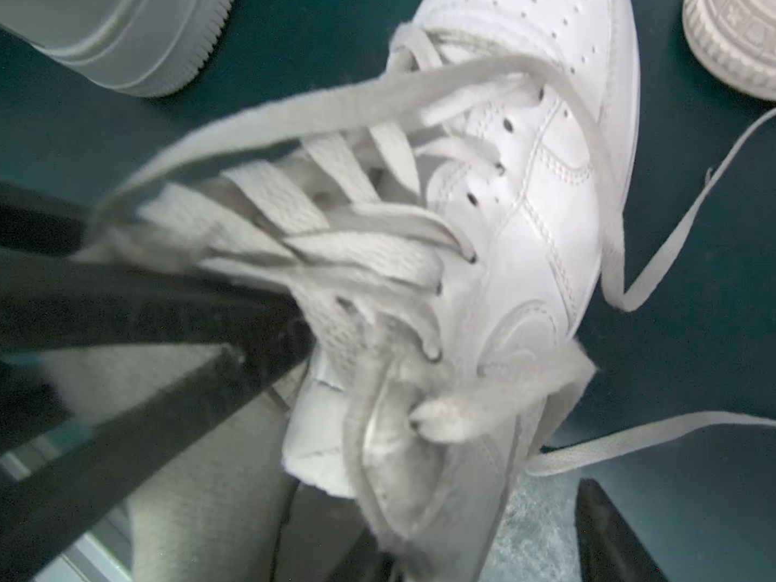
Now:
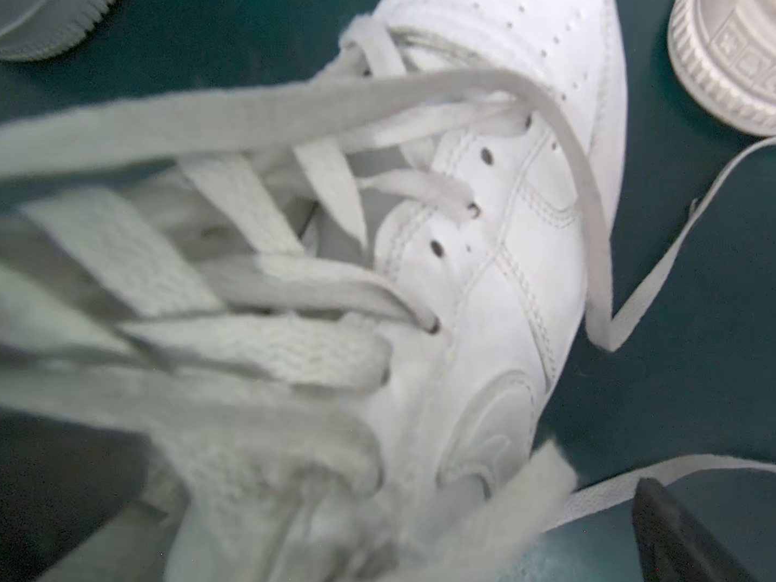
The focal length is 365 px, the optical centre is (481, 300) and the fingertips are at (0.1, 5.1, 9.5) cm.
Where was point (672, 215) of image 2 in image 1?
[689, 186]
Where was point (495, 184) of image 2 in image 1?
[516, 148]
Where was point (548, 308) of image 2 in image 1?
[566, 252]
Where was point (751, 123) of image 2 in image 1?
[767, 90]
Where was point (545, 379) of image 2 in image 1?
[566, 315]
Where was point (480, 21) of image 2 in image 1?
[498, 15]
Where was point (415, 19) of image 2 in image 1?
[445, 21]
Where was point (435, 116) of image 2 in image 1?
[467, 95]
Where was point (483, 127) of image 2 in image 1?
[504, 100]
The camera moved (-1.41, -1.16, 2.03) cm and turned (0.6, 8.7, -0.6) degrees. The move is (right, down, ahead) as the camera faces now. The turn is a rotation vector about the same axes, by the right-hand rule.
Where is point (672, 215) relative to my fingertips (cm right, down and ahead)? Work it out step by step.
In image 1: (689, 186)
Lens distortion: small
Corrected for the turn = (689, 186) rotated by (-0.6, -8.7, 0.6) degrees = (621, 200)
Shift in x = 621 - 672 = -51 px
Pixels from centre = 621 - 481 = 140 px
Depth = (focal length · move right - pixels from centre · move ahead) / shift = (365 · (-1.41) - 140 · 2.03) / (-51) = (-514.65 - 284.2) / (-51) = -798.85 / (-51) = 15.7 cm
Right of the camera ≈ 8.2 cm
Down from the camera ≈ -3.4 cm
From the fingertips = (right, down, depth) - fingertips = (8.2, -3.4, 15.7) - (0.1, 5.1, 9.5) = (8.1, -8.5, 6.2) cm
Between the fingers? no
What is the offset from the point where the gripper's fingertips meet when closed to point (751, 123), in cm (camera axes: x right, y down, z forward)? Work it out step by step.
In image 1: (767, 90)
Lens distortion: small
Corrected for the turn = (767, 90) rotated by (-0.6, -8.7, 0.6) degrees = (687, 117)
Shift in x = 687 - 751 = -64 px
Pixels from centre = 687 - 481 = 206 px
Depth = (focal length · move right - pixels from centre · move ahead) / shift = (365 · (-1.41) - 206 · 2.03) / (-64) = (-514.65 - 418.18) / (-64) = -932.83 / (-64) = 14.6 cm
Right of the camera ≈ 10.8 cm
Down from the camera ≈ -6.6 cm
From the fingertips = (right, down, depth) - fingertips = (10.8, -6.6, 14.6) - (0.1, 5.1, 9.5) = (10.7, -11.7, 5.1) cm
Between the fingers? no
